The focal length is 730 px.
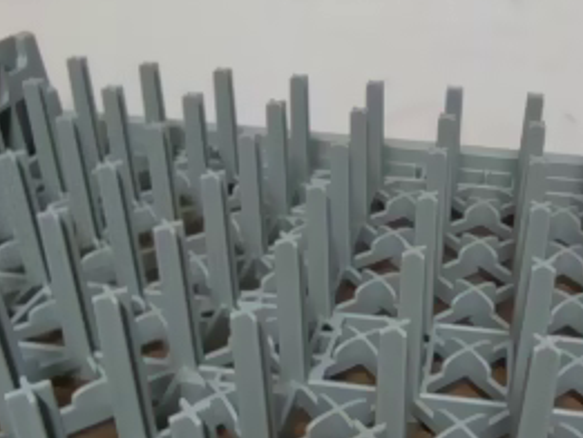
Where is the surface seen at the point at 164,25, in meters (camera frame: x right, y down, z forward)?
(-0.102, -0.160, 0.638)

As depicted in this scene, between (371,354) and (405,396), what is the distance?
0.312ft

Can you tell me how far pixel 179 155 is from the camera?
0.531 metres

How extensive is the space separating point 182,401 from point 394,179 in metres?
0.262

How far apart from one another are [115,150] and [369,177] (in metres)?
0.174

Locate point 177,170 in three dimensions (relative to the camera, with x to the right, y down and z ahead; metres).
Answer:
(-0.075, -0.032, 0.517)

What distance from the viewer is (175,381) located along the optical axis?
345 mm

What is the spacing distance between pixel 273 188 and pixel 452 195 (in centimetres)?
12.5

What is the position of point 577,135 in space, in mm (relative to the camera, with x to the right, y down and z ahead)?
(232, -69, 566)

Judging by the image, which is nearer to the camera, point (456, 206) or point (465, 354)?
point (465, 354)

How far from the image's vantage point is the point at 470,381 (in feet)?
1.124

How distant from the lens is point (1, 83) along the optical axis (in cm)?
54.6

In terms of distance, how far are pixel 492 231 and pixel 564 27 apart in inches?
7.23

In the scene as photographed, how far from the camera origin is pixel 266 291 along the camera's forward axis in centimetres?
39.7

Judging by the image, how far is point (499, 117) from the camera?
581 mm

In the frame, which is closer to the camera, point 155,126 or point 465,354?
point 465,354

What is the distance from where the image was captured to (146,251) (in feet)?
1.489

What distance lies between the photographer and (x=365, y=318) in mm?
383

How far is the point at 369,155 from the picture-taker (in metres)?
0.513

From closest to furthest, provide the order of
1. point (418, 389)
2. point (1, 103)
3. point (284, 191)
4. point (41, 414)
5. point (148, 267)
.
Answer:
1. point (41, 414)
2. point (418, 389)
3. point (148, 267)
4. point (284, 191)
5. point (1, 103)

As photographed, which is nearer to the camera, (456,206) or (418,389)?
(418,389)

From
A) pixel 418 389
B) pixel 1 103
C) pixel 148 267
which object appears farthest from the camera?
pixel 1 103

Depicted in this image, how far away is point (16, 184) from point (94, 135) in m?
0.136
